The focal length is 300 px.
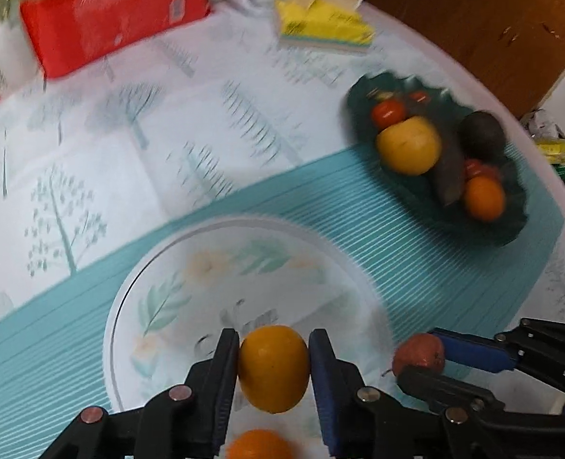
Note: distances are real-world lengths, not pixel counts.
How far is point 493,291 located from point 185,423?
0.918 feet

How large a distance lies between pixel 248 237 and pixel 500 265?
0.25 m

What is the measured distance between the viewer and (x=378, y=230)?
0.23m

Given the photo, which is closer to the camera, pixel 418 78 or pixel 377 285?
pixel 377 285

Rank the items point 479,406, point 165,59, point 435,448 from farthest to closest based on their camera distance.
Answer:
point 165,59, point 479,406, point 435,448

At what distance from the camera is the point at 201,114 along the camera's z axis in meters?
0.27

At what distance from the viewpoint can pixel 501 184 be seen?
28.0 centimetres

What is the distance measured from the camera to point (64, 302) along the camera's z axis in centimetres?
17.1

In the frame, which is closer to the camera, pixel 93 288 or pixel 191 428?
pixel 191 428

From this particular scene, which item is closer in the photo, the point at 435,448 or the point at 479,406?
the point at 435,448

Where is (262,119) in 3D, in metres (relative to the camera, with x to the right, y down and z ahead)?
(-0.018, -0.109, 0.278)

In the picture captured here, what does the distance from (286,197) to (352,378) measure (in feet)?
0.56

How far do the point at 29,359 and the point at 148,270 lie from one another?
0.12m

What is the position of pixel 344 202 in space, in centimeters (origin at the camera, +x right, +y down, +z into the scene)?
(5.2, -2.3, 24.3)

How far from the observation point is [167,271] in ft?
0.64

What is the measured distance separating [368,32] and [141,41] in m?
0.33

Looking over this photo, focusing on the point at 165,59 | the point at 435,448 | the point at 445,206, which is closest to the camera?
the point at 435,448

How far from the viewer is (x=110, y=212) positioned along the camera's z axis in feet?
0.69

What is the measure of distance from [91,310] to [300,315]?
15.0cm

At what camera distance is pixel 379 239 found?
0.23 metres

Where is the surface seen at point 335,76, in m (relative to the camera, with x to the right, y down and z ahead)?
(0.069, -0.197, 0.337)

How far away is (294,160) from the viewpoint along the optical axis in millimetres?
256

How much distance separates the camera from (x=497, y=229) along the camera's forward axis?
0.776 ft
